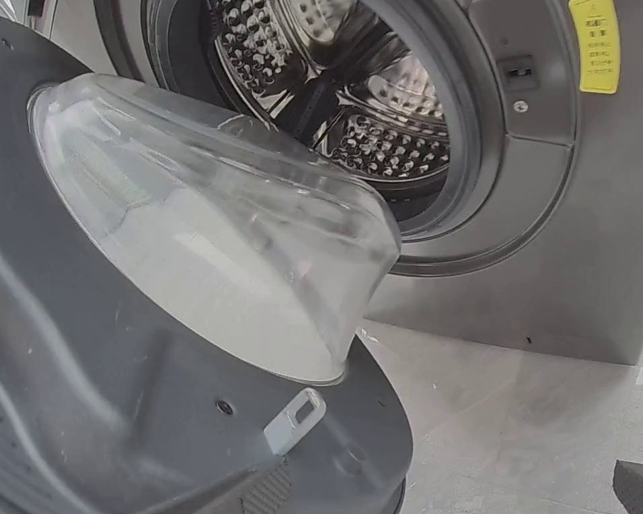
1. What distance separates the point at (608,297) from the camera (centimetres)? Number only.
26.4
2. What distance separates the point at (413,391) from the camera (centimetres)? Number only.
58.2
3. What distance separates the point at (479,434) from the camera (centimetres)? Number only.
46.2
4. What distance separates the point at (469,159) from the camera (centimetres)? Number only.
23.4
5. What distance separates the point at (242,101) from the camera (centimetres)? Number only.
43.8
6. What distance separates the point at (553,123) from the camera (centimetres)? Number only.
17.0
